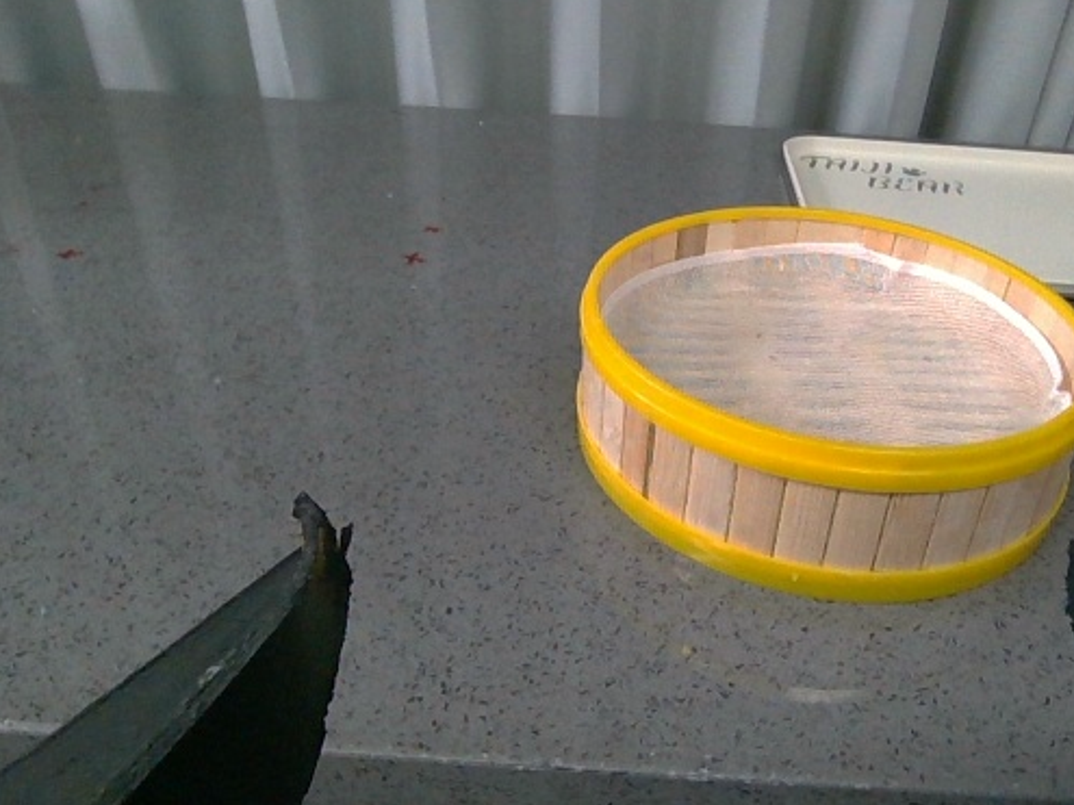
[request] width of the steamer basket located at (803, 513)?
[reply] ~18.4 cm
